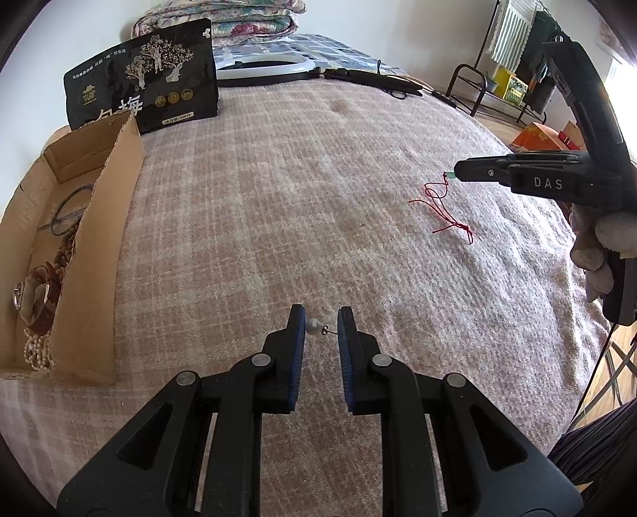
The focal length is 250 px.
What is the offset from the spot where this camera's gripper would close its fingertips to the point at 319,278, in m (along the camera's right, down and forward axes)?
(0.000, -0.016, 0.034)

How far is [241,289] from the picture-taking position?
6.03 inches

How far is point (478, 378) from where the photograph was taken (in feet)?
0.436

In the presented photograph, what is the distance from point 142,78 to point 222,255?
28.1cm

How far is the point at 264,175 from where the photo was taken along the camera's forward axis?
215mm

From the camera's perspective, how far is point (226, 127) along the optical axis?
0.263 meters

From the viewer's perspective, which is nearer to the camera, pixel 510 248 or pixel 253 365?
pixel 253 365

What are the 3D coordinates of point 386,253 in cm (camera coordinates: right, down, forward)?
(5.1, 0.2, 18.3)

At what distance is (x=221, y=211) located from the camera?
0.613 feet

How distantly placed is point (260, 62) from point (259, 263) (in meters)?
0.588

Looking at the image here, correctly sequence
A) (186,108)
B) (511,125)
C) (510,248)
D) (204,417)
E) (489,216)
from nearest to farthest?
(204,417)
(510,248)
(489,216)
(186,108)
(511,125)

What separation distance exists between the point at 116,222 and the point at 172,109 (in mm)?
197

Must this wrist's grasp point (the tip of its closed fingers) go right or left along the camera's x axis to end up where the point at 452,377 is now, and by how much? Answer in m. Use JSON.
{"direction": "right", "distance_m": 0.044}

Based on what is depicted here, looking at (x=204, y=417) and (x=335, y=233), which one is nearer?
(x=204, y=417)

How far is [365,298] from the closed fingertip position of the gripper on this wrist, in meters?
0.043

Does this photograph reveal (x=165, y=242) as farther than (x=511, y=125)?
No

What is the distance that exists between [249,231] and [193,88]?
23.3 cm

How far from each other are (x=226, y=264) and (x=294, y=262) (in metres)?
0.047

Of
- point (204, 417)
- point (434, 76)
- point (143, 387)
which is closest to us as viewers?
point (204, 417)

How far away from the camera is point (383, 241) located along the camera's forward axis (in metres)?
0.188

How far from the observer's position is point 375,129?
295mm

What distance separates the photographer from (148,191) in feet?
0.628

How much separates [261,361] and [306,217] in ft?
0.432

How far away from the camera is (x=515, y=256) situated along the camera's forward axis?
0.201m

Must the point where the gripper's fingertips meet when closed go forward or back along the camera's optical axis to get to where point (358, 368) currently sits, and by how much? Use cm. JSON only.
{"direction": "back", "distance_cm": 5.4}

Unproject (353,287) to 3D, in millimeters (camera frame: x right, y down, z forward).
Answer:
(23, 25, 164)

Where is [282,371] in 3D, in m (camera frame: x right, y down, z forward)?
(-0.013, 0.041, 0.076)
